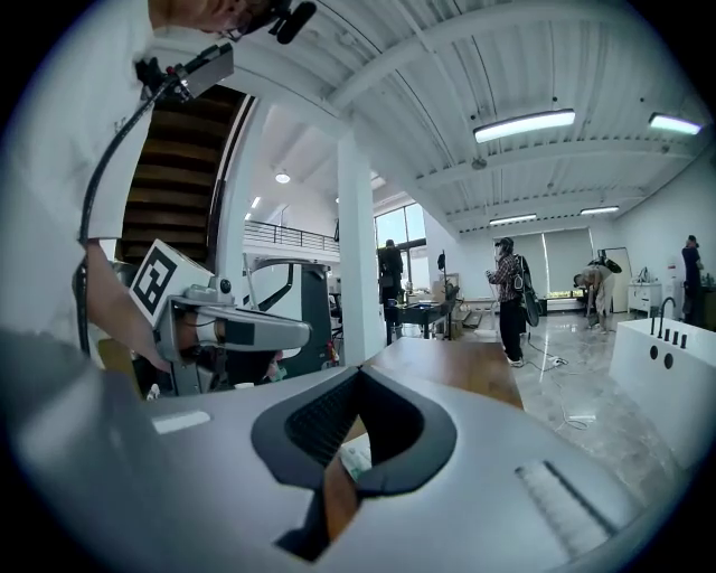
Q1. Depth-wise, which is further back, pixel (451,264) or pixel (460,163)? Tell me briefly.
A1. I'd go with pixel (451,264).

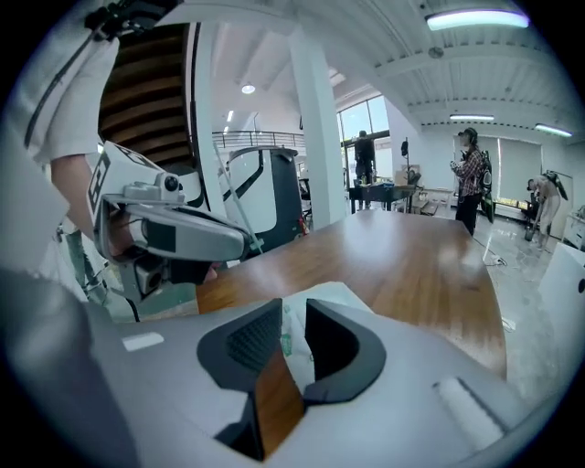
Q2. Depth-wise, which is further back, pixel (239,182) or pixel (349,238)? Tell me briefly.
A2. I'd go with pixel (239,182).

